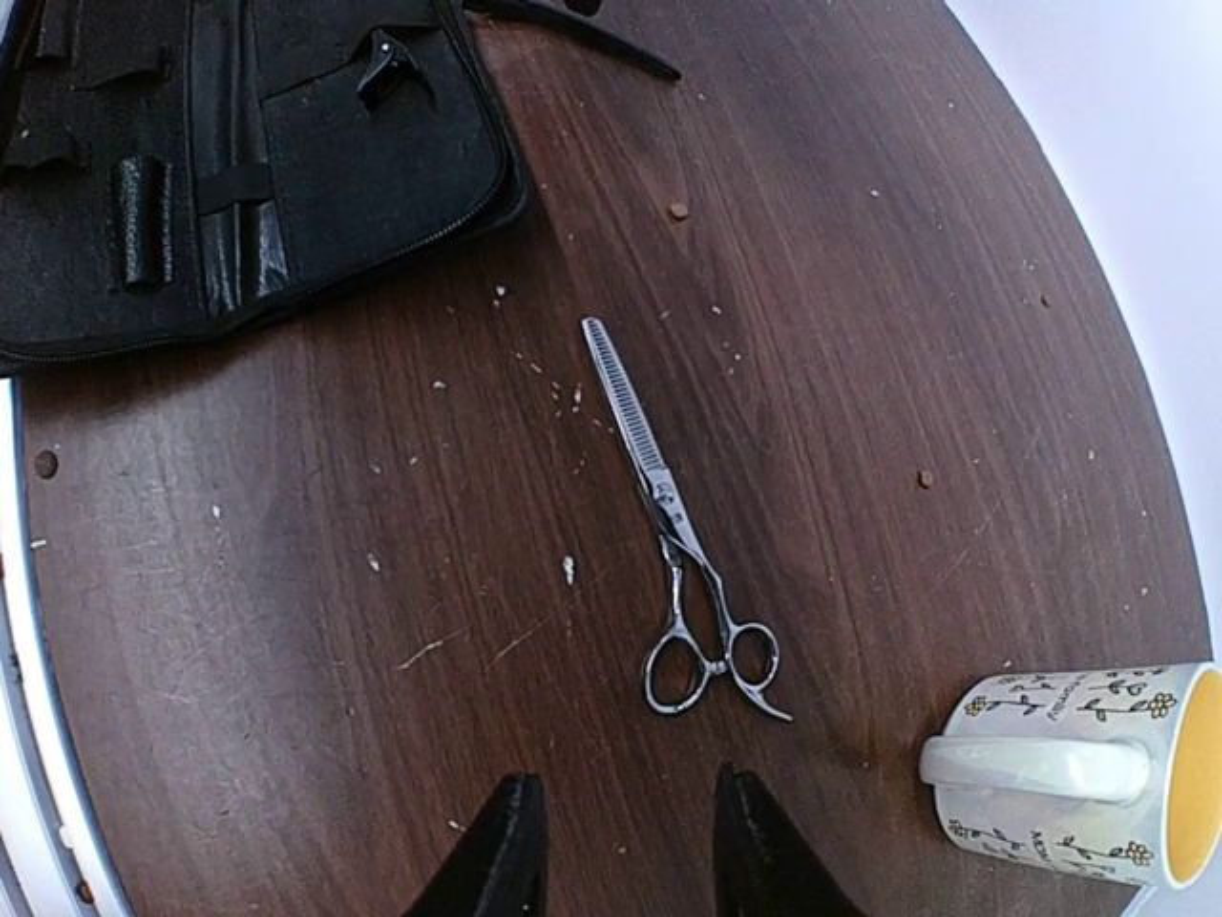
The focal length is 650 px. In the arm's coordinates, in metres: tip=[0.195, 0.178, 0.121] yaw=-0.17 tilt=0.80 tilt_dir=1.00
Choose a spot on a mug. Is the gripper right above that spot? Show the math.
Mug: pixel (1072, 772)
Spot straight below the gripper: (501, 726)
Offset right in the image ≈ 0.153 m
Offset up in the image ≈ -0.028 m
Image right, in the arm's axes = (cos(yaw), sin(yaw)) = (cos(-0.17), sin(-0.17)) = (0.986, -0.169)
Image up, in the arm's axes = (-sin(yaw), cos(yaw)) = (0.169, 0.986)
Move = offset right × image right + offset up × image up = 0.153 × (0.986, -0.169) + (-0.028) × (0.169, 0.986) = (0.146, -0.053) m
New position = tip + move = (0.195, 0.178) + (0.146, -0.053) = (0.341, 0.125) m
Distance to move = √(0.146² + (-0.053)²) = 0.155 m
Lined up (within 0.02 m)? 0.155 ≥ 0.02, so no
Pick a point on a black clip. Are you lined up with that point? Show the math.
Black clip: pixel (392, 65)
Spot straight below the gripper: (501, 726)
Offset right in the image ≈ -0.061 m
Offset up in the image ≈ 0.218 m
Image right, in the arm's axes = (cos(yaw), sin(yaw)) = (cos(-0.17), sin(-0.17)) = (0.986, -0.169)
Image up, in the arm's axes = (-sin(yaw), cos(yaw)) = (0.169, 0.986)
Move = offset right × image right + offset up × image up = -0.061 × (0.986, -0.169) + 0.218 × (0.169, 0.986) = (-0.023, 0.225) m
New position = tip + move = (0.195, 0.178) + (-0.023, 0.225) = (0.172, 0.403) m
Distance to move = √((-0.023)² + 0.225²) = 0.226 m
Lined up (within 0.02 m)? 0.226 ≥ 0.02, so no
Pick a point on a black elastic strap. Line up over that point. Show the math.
Black elastic strap: pixel (243, 182)
Spot straight below the gripper: (501, 726)
Offset right in the image ≈ -0.110 m
Offset up in the image ≈ 0.180 m
Image right, in the arm's axes = (cos(yaw), sin(yaw)) = (cos(-0.17), sin(-0.17)) = (0.986, -0.169)
Image up, in the arm's axes = (-sin(yaw), cos(yaw)) = (0.169, 0.986)
Move = offset right × image right + offset up × image up = -0.110 × (0.986, -0.169) + 0.180 × (0.169, 0.986) = (-0.078, 0.196) m
New position = tip + move = (0.195, 0.178) + (-0.078, 0.196) = (0.117, 0.374) m
Distance to move = √((-0.078)² + 0.196²) = 0.211 m
Lined up before the move (within 0.02 m)? 0.211 ≥ 0.02, so no
